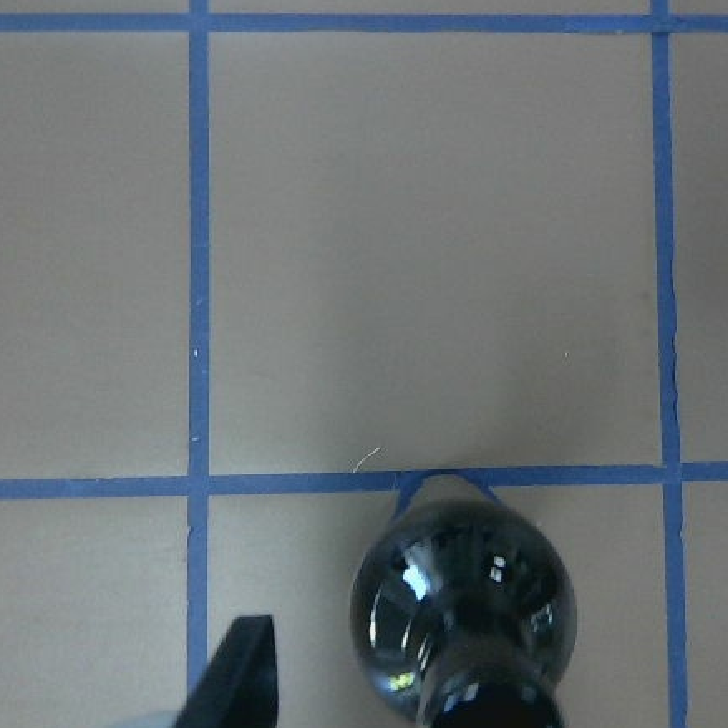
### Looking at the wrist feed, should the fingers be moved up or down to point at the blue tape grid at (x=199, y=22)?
up

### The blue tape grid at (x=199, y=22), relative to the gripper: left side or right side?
left

